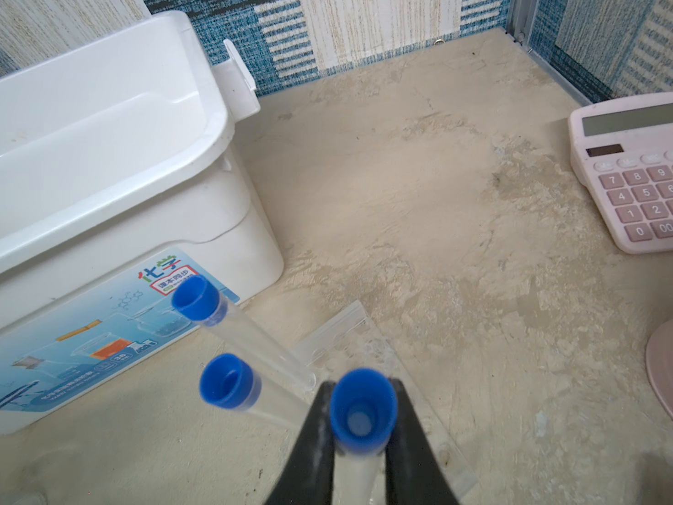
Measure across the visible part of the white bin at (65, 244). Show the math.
Real span ≈ 26.2 cm
Edge pixels: (15, 73), (133, 364)
Apparent span = √((133 - 15)² + (364 - 73)²) = 314 px
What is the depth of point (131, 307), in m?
0.227
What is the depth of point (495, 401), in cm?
22.9
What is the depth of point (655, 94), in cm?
30.8
